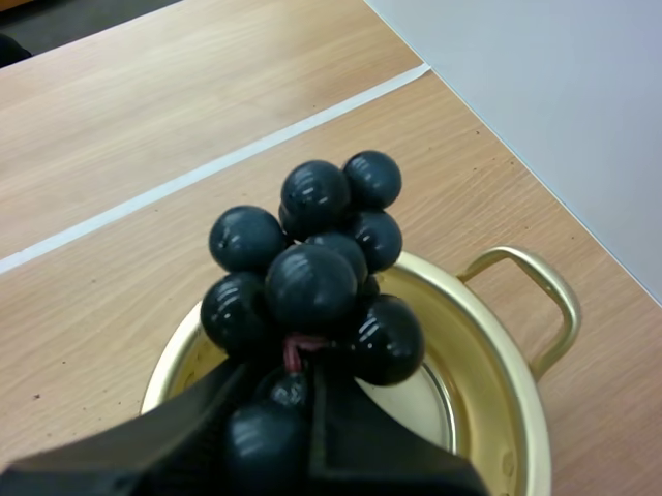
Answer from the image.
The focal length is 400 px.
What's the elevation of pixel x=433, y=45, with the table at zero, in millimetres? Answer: It's 21 mm up.
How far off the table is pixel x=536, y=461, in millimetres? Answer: Its height is 74 mm.
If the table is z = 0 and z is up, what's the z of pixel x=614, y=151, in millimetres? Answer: Its height is 61 mm.
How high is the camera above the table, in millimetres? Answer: It's 245 mm up.
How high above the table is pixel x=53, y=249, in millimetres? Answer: Its height is 0 mm.
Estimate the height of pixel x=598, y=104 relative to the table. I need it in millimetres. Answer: It's 76 mm up.
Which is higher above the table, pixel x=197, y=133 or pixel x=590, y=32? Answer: It's pixel x=590, y=32.
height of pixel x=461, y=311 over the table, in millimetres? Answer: It's 72 mm up.
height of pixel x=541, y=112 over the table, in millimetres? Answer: It's 45 mm up.
